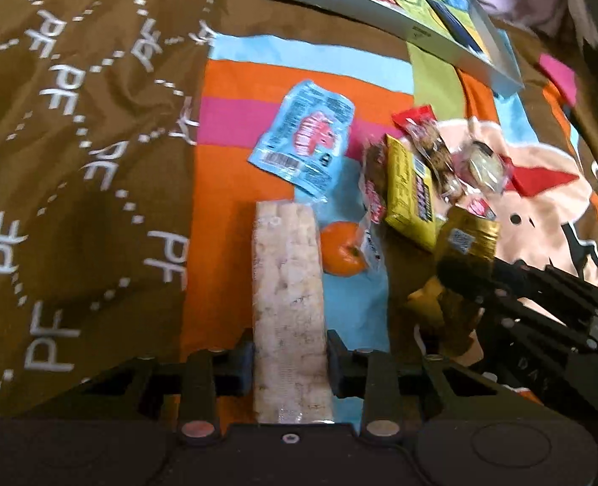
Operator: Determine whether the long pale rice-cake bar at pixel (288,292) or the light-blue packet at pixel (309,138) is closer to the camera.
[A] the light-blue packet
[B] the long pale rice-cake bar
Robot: B
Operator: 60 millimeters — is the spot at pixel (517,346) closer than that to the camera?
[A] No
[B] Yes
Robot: A
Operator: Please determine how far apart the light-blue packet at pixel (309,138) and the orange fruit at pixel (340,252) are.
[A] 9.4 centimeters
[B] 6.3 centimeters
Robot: A
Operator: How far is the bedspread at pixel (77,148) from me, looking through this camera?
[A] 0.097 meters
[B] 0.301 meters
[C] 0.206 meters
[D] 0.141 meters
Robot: D
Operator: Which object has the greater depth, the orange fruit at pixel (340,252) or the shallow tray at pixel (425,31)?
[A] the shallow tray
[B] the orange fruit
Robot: A
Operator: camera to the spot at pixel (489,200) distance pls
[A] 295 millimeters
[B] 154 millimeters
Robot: A
